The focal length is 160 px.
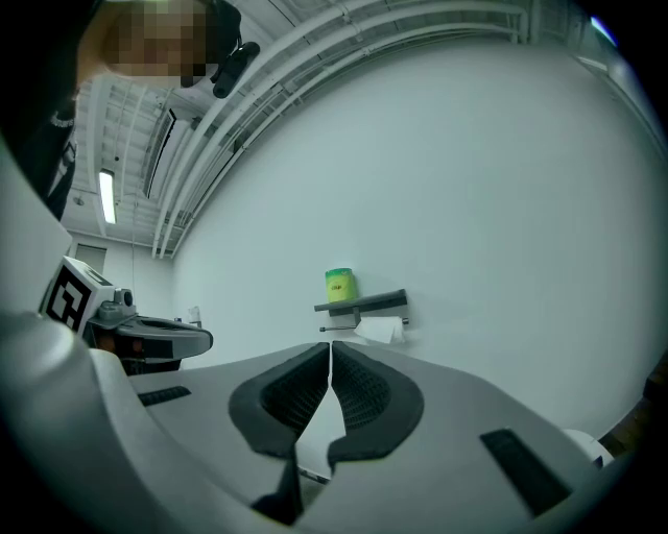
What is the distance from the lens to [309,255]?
67.3 cm

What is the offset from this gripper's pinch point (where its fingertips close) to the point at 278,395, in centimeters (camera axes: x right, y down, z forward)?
(-1.6, 0.2, -5.4)

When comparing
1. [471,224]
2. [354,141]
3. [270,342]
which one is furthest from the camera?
[270,342]

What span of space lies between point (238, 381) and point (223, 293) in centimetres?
129.3

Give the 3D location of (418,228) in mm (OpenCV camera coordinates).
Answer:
(277, -113, 468)

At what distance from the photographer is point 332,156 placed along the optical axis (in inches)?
27.04

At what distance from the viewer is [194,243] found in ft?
5.533

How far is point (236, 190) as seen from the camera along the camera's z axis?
1184 millimetres

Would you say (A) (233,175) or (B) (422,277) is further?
(A) (233,175)

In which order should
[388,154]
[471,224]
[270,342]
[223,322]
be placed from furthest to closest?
[223,322] > [270,342] > [388,154] > [471,224]

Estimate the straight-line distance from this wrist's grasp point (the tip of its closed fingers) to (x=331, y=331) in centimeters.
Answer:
51.2

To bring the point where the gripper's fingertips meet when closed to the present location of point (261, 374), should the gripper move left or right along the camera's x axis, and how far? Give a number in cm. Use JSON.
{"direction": "left", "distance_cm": 2.3}

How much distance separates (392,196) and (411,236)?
163mm

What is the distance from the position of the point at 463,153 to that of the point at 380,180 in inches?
13.19

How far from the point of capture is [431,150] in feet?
1.506

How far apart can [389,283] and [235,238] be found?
3.573 feet

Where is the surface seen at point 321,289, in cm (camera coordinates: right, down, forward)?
(-4.1, 10.2, 61.9)

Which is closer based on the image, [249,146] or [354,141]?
[354,141]

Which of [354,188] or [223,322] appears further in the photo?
[223,322]

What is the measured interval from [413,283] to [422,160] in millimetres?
452

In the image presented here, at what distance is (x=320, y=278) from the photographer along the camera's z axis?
62.9 centimetres

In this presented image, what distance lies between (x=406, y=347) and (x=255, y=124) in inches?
74.99

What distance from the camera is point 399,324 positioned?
38.3 cm

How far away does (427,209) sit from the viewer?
0.458 meters

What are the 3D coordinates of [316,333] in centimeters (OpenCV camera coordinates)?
(-6.3, 28.2, 60.7)

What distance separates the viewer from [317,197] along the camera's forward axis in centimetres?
69.4

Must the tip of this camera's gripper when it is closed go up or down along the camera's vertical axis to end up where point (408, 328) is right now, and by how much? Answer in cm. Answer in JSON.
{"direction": "down", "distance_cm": 14.9}
